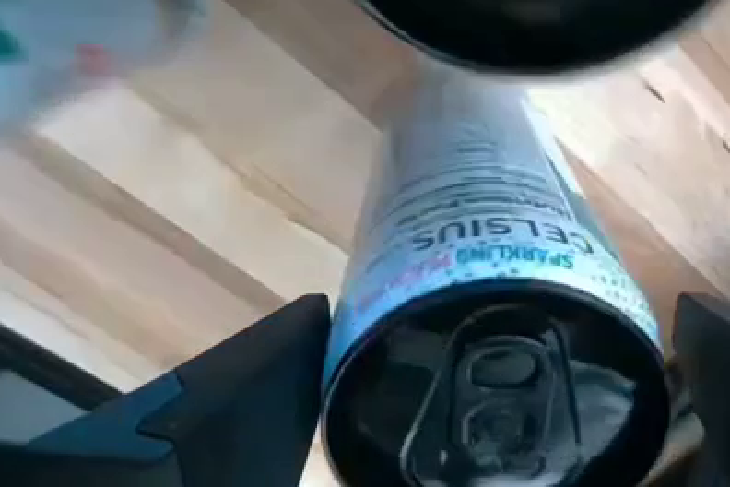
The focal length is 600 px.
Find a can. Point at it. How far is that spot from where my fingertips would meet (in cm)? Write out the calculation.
Where the fingertips would meet: pixel (510, 315), depth: about 10.9 cm
Can: pixel (493, 425), depth: about 9.5 cm
Forward = object depth - fingertip depth = 9.5 - 10.9 = -1.4 cm
Right of the fingertips: about -0.4 cm
Down from the fingertips: about 1.5 cm
Straight-line distance = sqrt(forward^2 + right^2 + down^2) = sqrt((-1.4)^2 + (-0.4)^2 + 1.5^2) = 2.1 cm
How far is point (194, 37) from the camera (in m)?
0.213
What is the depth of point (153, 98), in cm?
22.1
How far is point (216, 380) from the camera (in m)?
0.070
